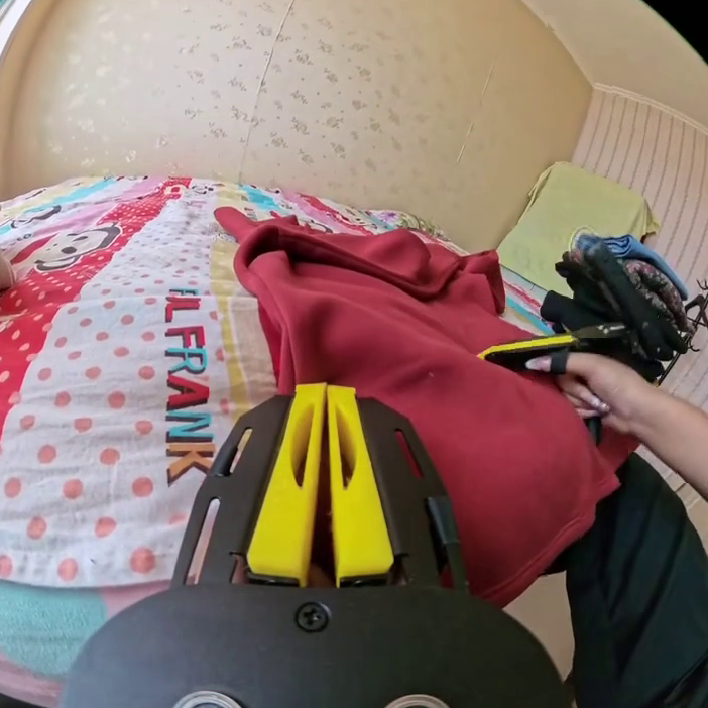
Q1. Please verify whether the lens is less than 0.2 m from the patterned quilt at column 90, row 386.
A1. yes

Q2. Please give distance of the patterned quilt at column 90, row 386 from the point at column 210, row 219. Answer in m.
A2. 0.478 m or so.

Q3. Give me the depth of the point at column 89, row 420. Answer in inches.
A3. The camera is 3.5 in from the point at column 89, row 420.

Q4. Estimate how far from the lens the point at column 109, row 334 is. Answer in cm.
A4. I'd say 13.5 cm.

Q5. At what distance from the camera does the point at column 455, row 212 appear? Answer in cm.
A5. 196.1 cm or so.

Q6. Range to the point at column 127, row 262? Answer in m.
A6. Approximately 0.239 m.

